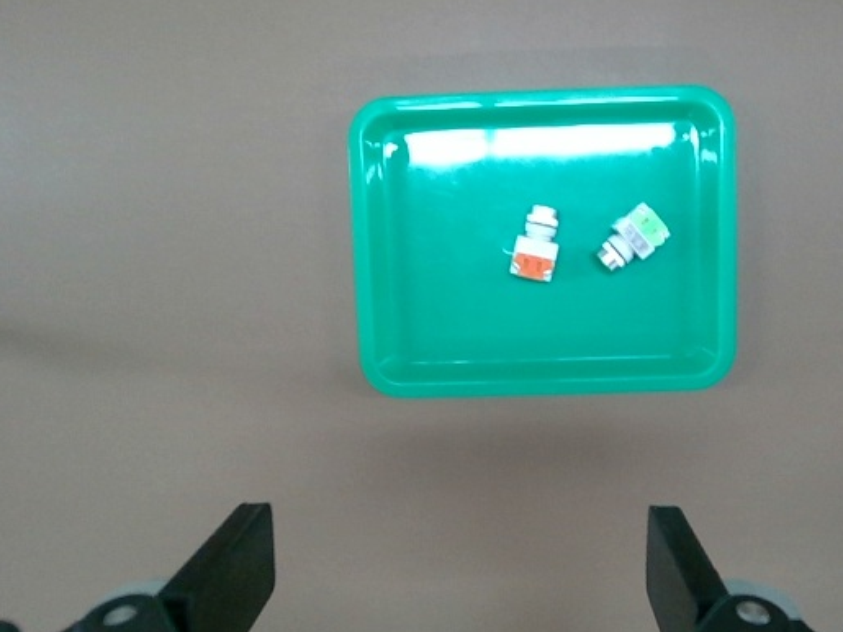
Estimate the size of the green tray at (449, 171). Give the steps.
True span ≈ 33.0 cm
Edge pixels: (355, 246), (736, 237)
Span in pixels = √((736 - 355)² + (246 - 237)²) = 381 px
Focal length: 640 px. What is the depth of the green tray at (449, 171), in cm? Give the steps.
Depth = focal length · true span / span in pixels = 640 · 33.0 / 381 = 55.4 cm
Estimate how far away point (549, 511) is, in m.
0.602
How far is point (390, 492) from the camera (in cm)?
60.6
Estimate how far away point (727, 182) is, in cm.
54.0
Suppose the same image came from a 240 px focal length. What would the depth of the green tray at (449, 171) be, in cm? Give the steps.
Depth = focal length · true span / span in pixels = 240 · 33.0 / 381 = 20.8 cm
